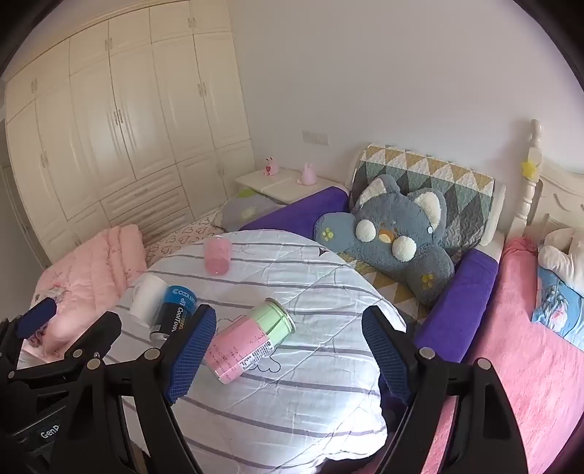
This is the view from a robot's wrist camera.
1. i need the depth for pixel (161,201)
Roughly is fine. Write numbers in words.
One hundred seventy-eight centimetres
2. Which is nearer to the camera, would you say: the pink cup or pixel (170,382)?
Pixel (170,382)
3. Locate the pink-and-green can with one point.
(248,341)
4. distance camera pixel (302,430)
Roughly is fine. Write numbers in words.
Twenty-one centimetres
